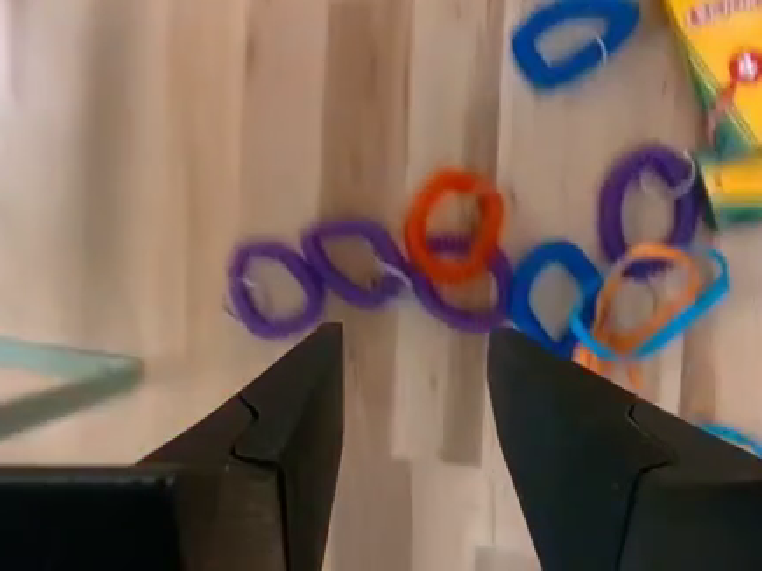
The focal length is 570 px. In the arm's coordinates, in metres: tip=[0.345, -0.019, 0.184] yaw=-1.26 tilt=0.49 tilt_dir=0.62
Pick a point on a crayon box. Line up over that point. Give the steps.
Crayon box: pixel (757, 105)
Spot straight below the gripper: (443, 339)
Gap right in the image ~ 0.132 m
Gap up in the image ~ 0.095 m
Image right, in the arm's axes = (cos(yaw), sin(yaw)) = (cos(-1.26), sin(-1.26)) = (0.306, -0.952)
Image up, in the arm's axes = (-sin(yaw), cos(yaw)) = (0.952, 0.306)
Move = gap right * image right + gap up * image up = 0.132 * (0.306, -0.952) + 0.095 * (0.952, 0.306) = (0.131, -0.097) m
Goal = tip + move = (0.345, -0.019) + (0.131, -0.097) = (0.476, -0.116) m
Distance to move = sqrt(0.131**2 + (-0.097)**2) = 0.163 m
Lined up before moving (within 0.02 m)? 0.163 >= 0.02, so no
